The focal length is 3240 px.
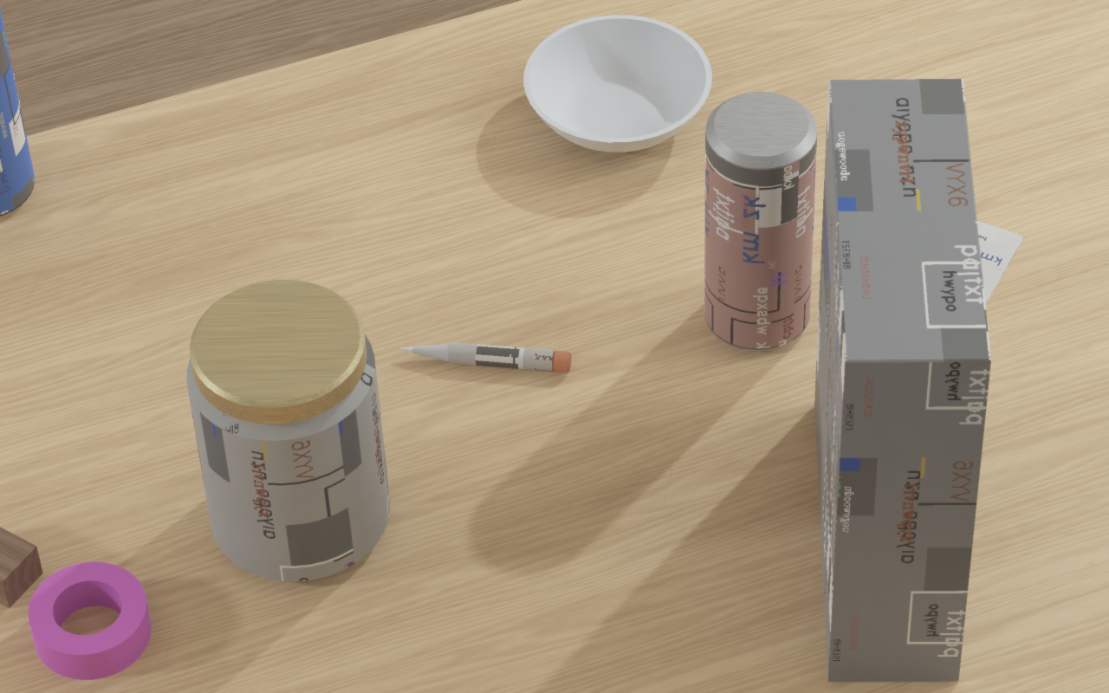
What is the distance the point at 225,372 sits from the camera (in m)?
1.447

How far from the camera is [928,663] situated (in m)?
1.465

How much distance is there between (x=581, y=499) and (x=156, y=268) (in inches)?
10.67

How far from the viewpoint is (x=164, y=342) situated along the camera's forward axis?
163.4cm

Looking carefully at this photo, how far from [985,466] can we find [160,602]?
0.399 m

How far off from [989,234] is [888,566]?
306mm

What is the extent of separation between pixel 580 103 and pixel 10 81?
30.4 centimetres

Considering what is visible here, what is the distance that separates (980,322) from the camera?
4.364 ft

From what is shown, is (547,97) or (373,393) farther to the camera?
(547,97)

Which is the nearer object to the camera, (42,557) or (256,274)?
(42,557)

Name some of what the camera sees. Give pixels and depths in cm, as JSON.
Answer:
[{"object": "can", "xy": [759, 220], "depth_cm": 154.5}, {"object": "bowl", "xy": [618, 81], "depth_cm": 174.9}]

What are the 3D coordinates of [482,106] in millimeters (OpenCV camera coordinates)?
(-39, -129, 1745)

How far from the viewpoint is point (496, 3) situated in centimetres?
318.9

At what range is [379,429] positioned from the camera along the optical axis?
4.904 ft

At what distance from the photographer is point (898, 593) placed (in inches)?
56.22

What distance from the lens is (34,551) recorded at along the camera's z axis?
1519mm

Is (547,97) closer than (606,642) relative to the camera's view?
No

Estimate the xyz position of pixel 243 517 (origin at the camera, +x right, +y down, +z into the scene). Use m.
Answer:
(-0.143, 0.079, 1.492)
